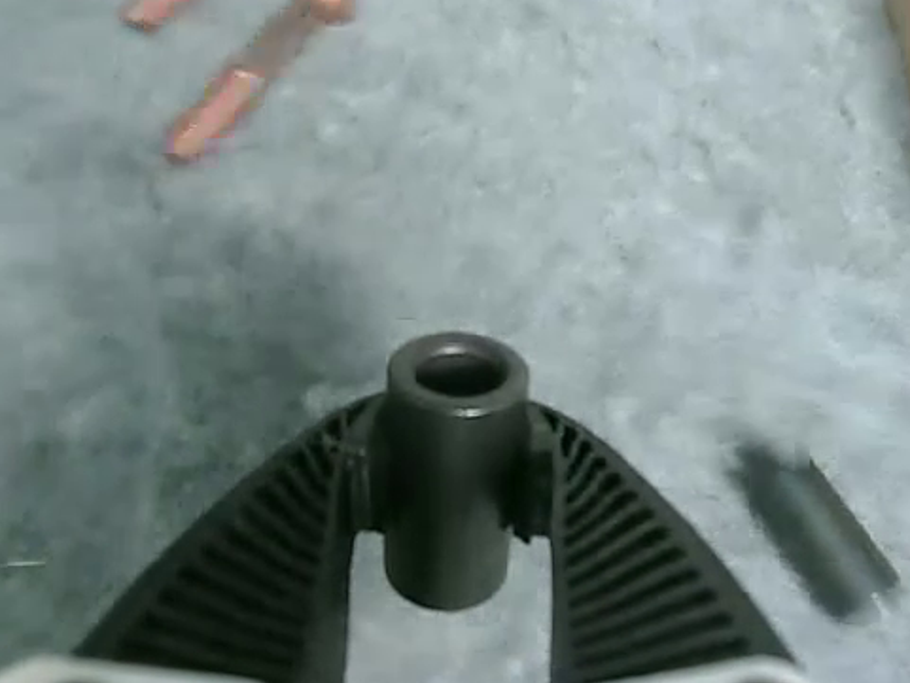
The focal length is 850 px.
How long is the black sleeve seen at x=455, y=428, measured along its longest visible side (m)? Format: JSON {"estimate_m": 0.039}
I need the width of the black sleeve seen at x=455, y=428. In m, please. Format: JSON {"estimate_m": 0.021}
Can you tell how far the black sleeve seen at x=455, y=428 is from the camera (m)? Format: JSON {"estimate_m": 0.106}
